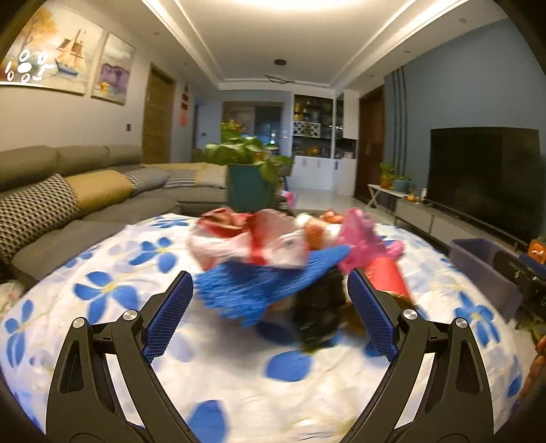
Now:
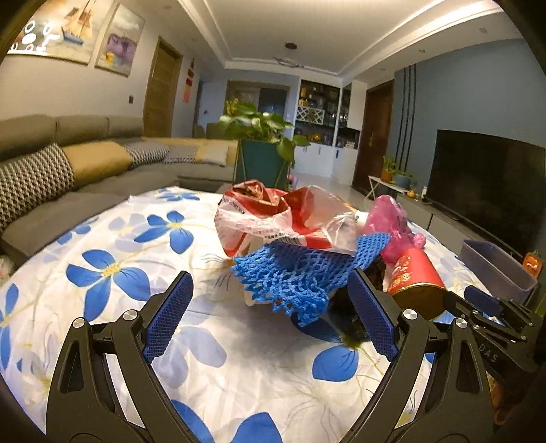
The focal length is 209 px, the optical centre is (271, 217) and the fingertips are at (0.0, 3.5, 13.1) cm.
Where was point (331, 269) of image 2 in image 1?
[275, 281]
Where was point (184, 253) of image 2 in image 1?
[170, 272]
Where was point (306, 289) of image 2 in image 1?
[251, 298]
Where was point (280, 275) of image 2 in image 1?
[232, 287]
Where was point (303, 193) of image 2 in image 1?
[256, 217]
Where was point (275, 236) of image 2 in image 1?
[228, 256]
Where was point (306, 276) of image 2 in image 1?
[253, 288]
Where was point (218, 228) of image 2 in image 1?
[191, 251]
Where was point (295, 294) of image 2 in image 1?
[240, 303]
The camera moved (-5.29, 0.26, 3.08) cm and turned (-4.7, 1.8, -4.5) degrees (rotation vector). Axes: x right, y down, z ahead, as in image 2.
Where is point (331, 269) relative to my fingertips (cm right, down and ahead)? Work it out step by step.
Match in image 1: (275, 281)
Lens distortion: small
With the camera's turn undone = (275, 281) rotated by (4.7, -1.8, 4.5) degrees = (264, 263)
Shift in x = 264 - 331 = -67 px
Pixels from centre = 264 - 271 = -7 px
Depth = (focal length * move right - pixels from centre * move ahead) / shift = (209 * (-5.29) - (-7) * 3.08) / (-67) = (-1105.61 - (-21.56)) / (-67) = -1084.05 / (-67) = 16.2 cm
Right of the camera ≈ 4.9 cm
Down from the camera ≈ 4.2 cm
Offset = (right, down, depth) - fingertips = (4.9, 4.2, 16.2) - (0.0, 3.5, 13.1) = (4.9, 0.7, 3.1) cm
Between the fingers? no
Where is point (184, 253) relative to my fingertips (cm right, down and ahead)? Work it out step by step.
Match in image 1: (170, 272)
Lens distortion: too large to triangulate
Depth ≈ 22.9 cm
Right of the camera ≈ -10.3 cm
Down from the camera ≈ 4.2 cm
Offset = (right, down, depth) - fingertips = (-10.3, 4.2, 22.9) - (0.0, 3.5, 13.1) = (-10.3, 0.7, 9.8) cm
Between the fingers? no
